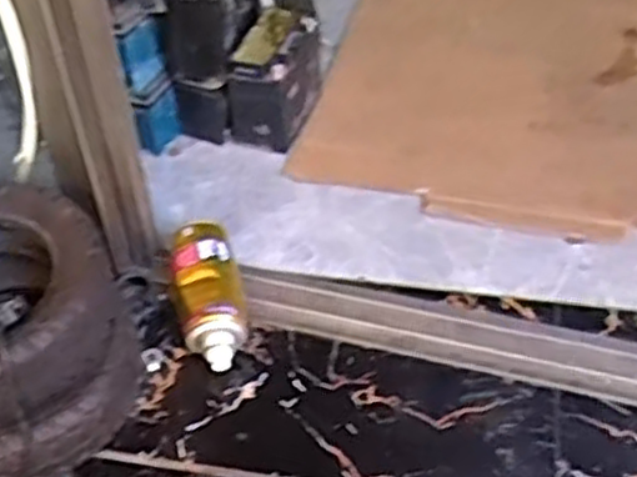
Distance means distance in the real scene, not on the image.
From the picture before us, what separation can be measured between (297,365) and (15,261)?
1.065ft

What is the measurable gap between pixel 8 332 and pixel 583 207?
27.69 inches

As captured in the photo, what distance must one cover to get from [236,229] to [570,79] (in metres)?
0.533

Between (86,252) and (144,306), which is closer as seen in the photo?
(86,252)

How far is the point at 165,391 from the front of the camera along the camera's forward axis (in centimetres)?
92.9

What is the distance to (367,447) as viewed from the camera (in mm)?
873

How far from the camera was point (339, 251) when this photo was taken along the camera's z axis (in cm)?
106.1

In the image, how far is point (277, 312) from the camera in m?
0.988

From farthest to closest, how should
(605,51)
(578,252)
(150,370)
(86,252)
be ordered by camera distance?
(605,51)
(578,252)
(150,370)
(86,252)

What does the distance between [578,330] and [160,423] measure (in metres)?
0.453

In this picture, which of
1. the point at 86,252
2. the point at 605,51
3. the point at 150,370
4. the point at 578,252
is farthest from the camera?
the point at 605,51

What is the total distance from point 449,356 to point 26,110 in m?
0.498

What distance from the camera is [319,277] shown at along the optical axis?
102.9cm

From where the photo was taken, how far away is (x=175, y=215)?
1.125 m

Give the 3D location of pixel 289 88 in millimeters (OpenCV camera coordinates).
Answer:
(-38, -188, 1139)

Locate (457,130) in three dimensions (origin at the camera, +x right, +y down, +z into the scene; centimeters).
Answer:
(18.7, -14.5, 124.6)

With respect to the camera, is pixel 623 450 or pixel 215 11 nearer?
pixel 623 450

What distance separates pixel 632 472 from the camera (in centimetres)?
85.1

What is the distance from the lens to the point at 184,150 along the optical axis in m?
1.208

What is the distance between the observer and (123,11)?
3.572ft

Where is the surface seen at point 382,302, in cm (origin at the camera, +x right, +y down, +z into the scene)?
(7.1, 7.2, 100.8)

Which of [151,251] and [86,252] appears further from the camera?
[151,251]

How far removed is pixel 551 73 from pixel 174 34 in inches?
21.40
